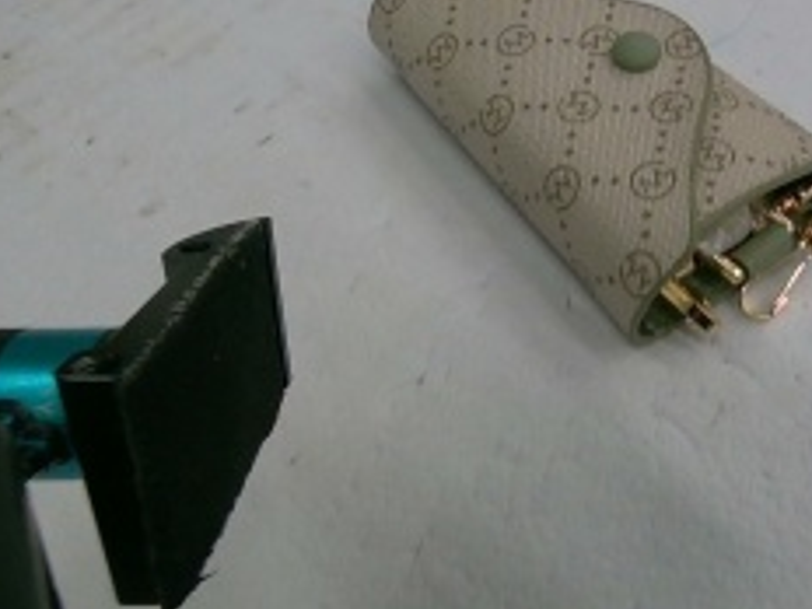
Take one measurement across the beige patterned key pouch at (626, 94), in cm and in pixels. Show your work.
Real size ≈ 5.3 cm
Opposite edges: (524, 212), (688, 24)
Apparent size = sqrt((688 - 524)^2 + (212 - 24)^2) = 249 px
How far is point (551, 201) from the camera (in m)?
0.150
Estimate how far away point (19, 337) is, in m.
0.083
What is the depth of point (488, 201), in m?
0.177
